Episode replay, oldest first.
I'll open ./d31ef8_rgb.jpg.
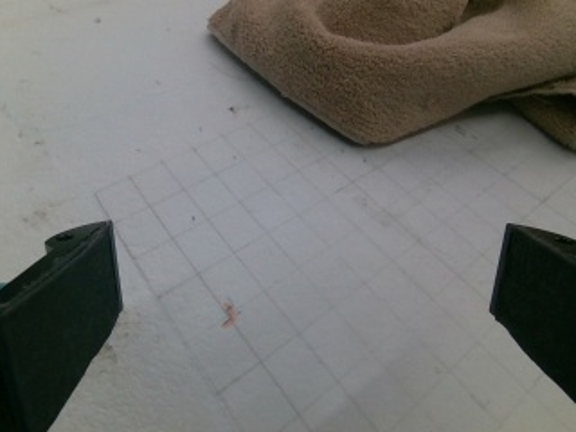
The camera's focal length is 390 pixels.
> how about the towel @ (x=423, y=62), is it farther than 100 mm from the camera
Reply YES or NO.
YES.
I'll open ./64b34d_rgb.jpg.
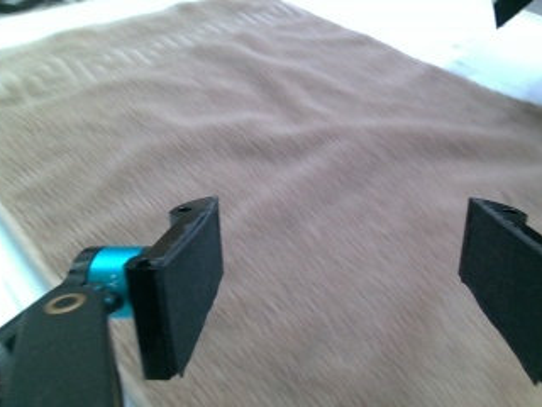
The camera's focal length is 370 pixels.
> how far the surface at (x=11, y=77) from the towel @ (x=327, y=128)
251 mm.
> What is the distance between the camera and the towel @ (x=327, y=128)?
276 mm.
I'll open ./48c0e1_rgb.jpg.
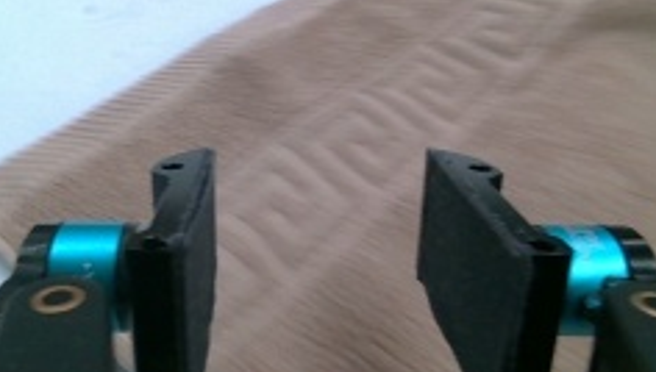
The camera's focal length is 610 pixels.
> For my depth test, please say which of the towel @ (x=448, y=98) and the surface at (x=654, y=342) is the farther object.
The towel @ (x=448, y=98).
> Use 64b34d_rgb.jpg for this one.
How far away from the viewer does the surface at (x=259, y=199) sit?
225 mm.
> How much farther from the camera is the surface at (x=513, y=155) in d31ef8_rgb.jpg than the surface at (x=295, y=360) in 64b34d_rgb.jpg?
87 mm.
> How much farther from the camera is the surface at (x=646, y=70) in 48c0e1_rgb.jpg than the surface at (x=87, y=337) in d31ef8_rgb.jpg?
219 mm.
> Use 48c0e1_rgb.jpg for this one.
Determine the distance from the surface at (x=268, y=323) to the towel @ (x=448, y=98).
126 mm.
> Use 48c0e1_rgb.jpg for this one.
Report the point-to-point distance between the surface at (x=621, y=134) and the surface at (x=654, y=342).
218 mm.
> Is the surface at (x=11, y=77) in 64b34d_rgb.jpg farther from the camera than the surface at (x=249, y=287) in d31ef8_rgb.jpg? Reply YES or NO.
YES.
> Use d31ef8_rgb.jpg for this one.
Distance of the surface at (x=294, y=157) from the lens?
226 mm.
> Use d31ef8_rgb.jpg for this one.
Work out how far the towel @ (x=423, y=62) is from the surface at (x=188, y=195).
148 mm.
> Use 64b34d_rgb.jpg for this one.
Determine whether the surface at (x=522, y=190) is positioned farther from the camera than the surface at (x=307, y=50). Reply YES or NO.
NO.
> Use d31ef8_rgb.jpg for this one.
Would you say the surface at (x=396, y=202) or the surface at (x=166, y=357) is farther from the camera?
The surface at (x=396, y=202).
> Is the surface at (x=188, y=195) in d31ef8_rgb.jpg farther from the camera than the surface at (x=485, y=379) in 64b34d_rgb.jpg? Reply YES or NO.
YES.
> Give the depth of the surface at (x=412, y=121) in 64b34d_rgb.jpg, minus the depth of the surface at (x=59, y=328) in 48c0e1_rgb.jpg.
225 mm.
